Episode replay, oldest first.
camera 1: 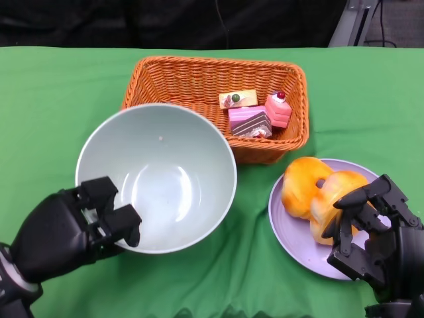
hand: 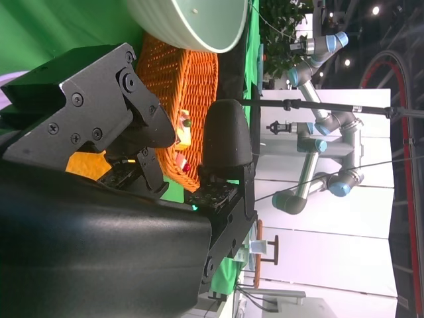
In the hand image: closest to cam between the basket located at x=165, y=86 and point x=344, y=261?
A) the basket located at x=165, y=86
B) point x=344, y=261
A)
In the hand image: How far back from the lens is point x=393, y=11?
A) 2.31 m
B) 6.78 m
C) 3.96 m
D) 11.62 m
C)
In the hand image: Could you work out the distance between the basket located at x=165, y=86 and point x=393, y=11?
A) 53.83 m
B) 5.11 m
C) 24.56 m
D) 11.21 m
B)
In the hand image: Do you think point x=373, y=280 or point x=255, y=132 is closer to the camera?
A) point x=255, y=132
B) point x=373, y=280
A)
